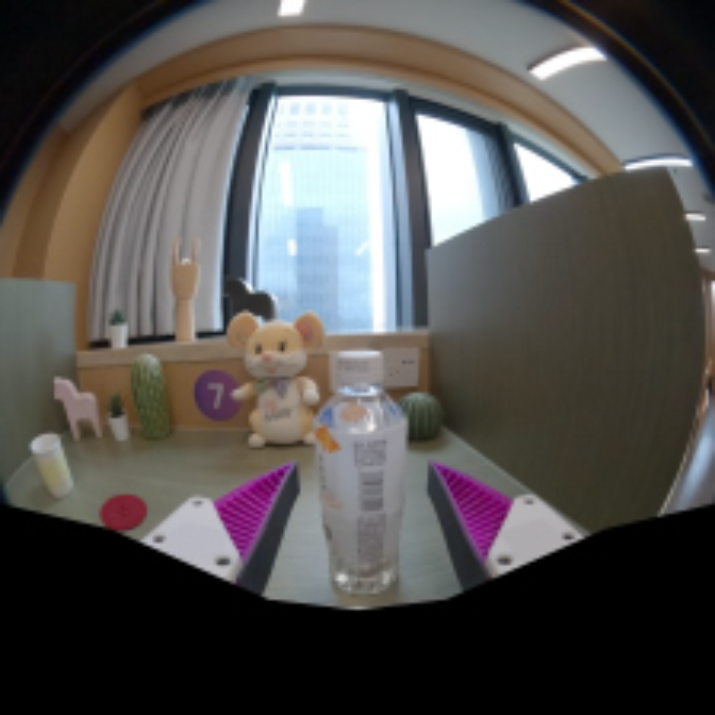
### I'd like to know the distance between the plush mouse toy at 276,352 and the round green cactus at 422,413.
29.5 cm

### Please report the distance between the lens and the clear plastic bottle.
16.3 cm

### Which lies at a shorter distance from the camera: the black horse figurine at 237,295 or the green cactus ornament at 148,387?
the green cactus ornament

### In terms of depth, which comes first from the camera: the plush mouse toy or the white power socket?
the plush mouse toy

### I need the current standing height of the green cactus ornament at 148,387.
17.1 cm

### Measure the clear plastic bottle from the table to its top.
21.1 cm

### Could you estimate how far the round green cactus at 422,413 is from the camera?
51.5 cm

